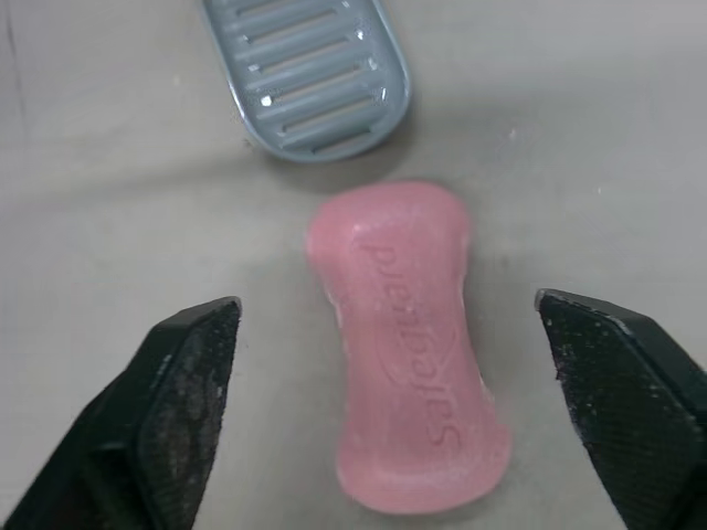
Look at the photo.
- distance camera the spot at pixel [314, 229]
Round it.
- The distance between the lens and the spot at pixel [314, 229] is 13 centimetres.
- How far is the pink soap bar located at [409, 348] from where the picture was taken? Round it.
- Seen from the camera, the pink soap bar located at [409, 348] lies at a depth of 11 centimetres.
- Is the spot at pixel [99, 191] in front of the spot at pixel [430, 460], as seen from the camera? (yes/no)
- No
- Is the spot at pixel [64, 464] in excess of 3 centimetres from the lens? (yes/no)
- Yes
